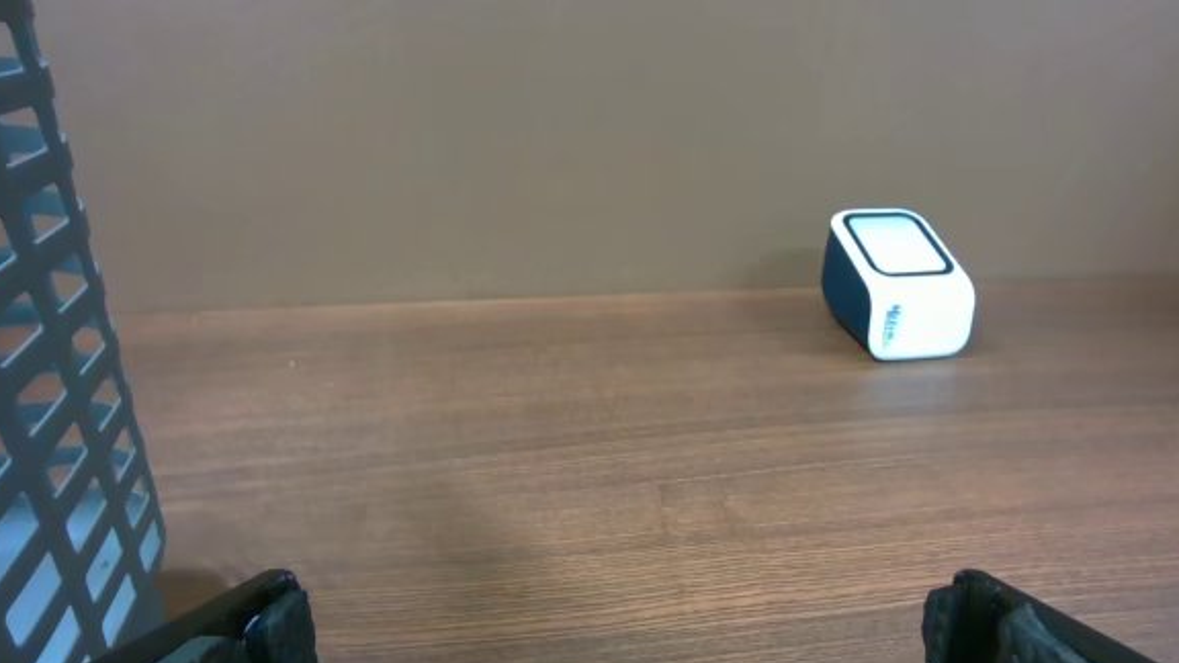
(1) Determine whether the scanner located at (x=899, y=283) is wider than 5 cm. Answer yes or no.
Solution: Yes.
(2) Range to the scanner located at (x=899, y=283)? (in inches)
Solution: 19.8
